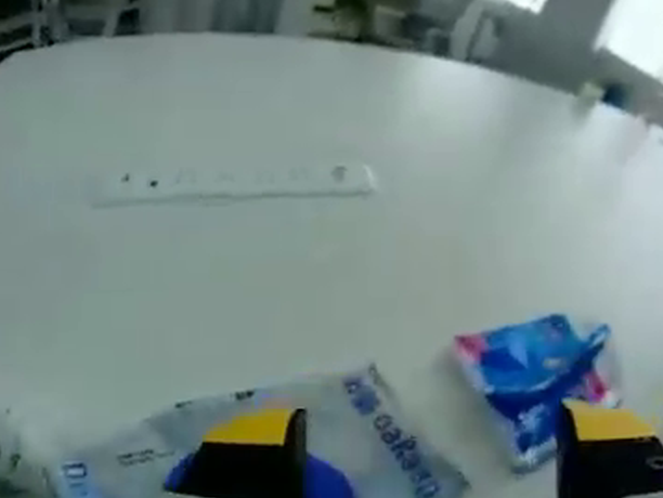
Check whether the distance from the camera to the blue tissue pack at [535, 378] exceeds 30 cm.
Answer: Nope.
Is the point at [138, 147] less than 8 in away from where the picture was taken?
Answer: Nope.
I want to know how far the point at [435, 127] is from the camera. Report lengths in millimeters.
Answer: 574 mm.
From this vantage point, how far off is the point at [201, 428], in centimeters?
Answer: 19.9 cm.
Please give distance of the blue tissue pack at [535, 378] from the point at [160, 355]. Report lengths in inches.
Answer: 10.1 in.
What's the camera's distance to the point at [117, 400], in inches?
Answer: 8.3 in.
